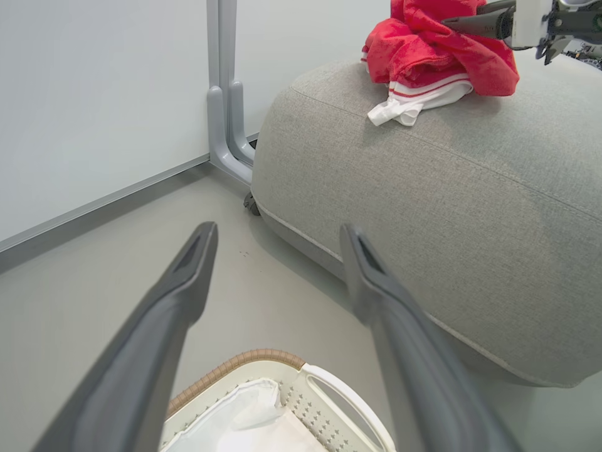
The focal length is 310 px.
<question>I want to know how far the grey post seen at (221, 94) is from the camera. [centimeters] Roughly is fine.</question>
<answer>The distance between the lens and the grey post seen at (221, 94) is 65 cm.</answer>
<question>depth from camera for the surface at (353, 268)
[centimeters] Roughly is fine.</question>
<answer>Looking through the camera, the surface at (353, 268) is about 9 cm away.</answer>
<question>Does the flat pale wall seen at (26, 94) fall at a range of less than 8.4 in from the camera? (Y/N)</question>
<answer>N</answer>
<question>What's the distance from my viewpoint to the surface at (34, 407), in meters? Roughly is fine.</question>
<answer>The surface at (34, 407) lies at roughly 0.36 m from the camera.</answer>
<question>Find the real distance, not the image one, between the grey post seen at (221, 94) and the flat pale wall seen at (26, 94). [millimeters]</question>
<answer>The grey post seen at (221, 94) and the flat pale wall seen at (26, 94) sit about 361 mm from each other.</answer>
